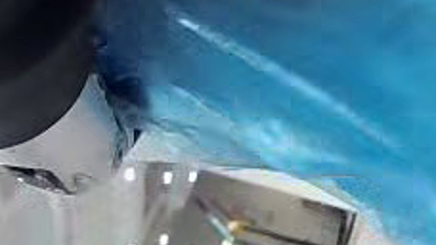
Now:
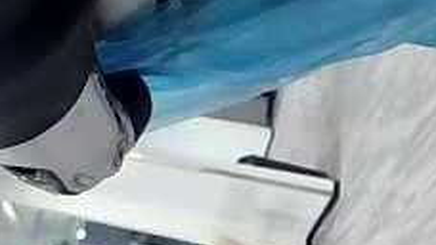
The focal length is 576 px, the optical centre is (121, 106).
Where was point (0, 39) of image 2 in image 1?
on the gripper
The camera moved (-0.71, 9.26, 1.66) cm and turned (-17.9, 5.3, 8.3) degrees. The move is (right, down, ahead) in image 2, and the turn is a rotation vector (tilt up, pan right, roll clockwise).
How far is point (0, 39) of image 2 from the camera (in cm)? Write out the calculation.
Same point in image 1: it moves with the camera, so can't triangulate
Depth ≈ 8.7 cm
